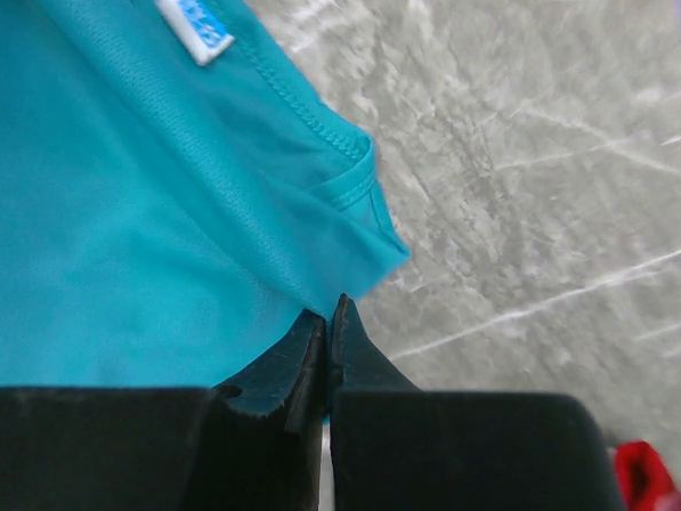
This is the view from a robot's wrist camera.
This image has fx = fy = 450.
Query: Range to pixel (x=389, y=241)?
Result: approx. 20.8 centimeters
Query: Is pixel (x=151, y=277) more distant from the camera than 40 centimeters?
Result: no
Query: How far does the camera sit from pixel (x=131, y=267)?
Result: approx. 17.3 centimeters
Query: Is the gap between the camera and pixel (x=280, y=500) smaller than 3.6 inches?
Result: yes
